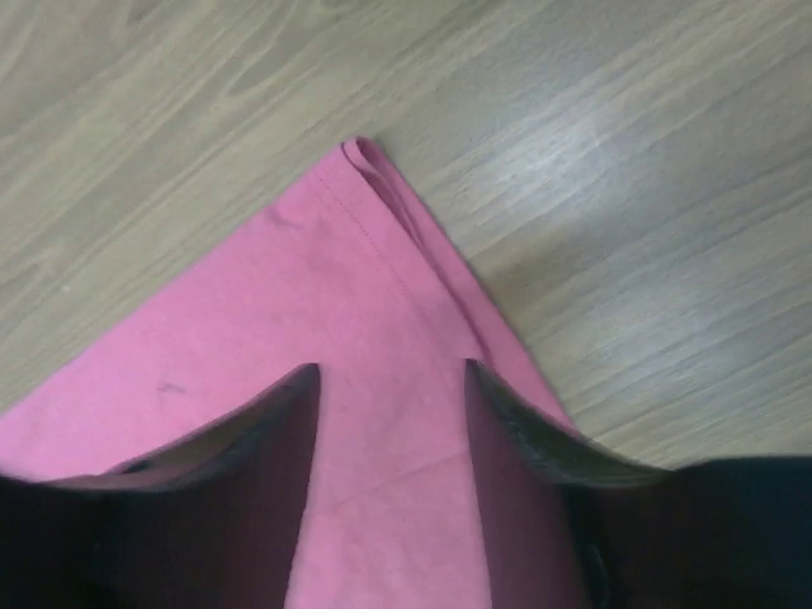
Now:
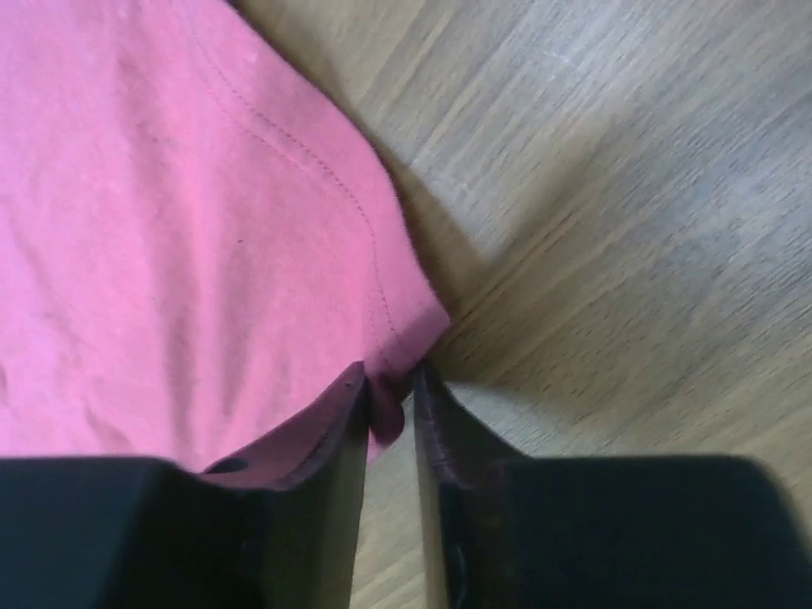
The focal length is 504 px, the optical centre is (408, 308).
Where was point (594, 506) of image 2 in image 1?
on the gripper
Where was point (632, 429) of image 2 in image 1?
out of view
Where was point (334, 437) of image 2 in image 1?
on the gripper
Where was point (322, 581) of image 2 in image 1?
on the gripper
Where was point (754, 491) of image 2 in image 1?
on the gripper
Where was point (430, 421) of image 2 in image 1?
on the gripper
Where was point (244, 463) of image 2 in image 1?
on the gripper
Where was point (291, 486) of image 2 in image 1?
on the gripper
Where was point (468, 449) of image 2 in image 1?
on the gripper
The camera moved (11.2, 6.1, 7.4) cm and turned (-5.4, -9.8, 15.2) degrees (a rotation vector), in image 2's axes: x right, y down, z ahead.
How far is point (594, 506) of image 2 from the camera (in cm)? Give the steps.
In image 1: it moves with the camera, so can't triangulate
Depth by eye ≈ 3.2 cm
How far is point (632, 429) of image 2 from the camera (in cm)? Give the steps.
In image 1: out of view, so can't triangulate
Depth by eye ≈ 13.9 cm
